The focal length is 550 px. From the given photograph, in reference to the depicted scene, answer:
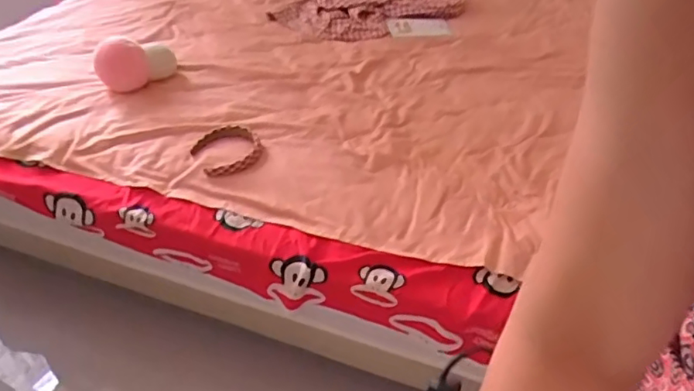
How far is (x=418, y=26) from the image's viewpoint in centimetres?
185.3

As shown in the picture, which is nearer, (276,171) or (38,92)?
(276,171)

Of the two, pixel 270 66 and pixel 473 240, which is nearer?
pixel 473 240

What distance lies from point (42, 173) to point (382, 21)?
114.0 centimetres

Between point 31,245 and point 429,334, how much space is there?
1170 millimetres

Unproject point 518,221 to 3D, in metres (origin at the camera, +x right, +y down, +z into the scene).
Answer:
(0.351, 0.052, 1.138)

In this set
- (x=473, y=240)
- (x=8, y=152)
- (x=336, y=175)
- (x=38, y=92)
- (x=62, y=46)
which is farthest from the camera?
(x=62, y=46)

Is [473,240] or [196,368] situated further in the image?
[196,368]

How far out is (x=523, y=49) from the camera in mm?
1805

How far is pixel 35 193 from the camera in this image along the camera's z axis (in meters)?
1.276

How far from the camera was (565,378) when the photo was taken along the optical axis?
14.14 inches

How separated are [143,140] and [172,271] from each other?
32.9cm

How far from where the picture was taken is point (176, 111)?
56.04 inches

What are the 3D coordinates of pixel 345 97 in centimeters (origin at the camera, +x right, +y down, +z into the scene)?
(-0.4, -26.3, 149.1)

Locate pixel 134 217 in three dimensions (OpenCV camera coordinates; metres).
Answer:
(-0.472, 0.050, 1.219)

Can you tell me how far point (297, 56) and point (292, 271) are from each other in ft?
2.656

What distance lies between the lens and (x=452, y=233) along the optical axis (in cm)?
110.6

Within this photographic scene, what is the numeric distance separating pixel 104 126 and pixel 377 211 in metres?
0.761

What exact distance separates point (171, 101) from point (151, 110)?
5.7cm

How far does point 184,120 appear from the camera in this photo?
1.409 meters

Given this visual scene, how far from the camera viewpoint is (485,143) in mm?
1367

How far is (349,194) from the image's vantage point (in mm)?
1179

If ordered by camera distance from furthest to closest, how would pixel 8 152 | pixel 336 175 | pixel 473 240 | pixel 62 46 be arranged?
pixel 62 46 > pixel 8 152 > pixel 336 175 > pixel 473 240
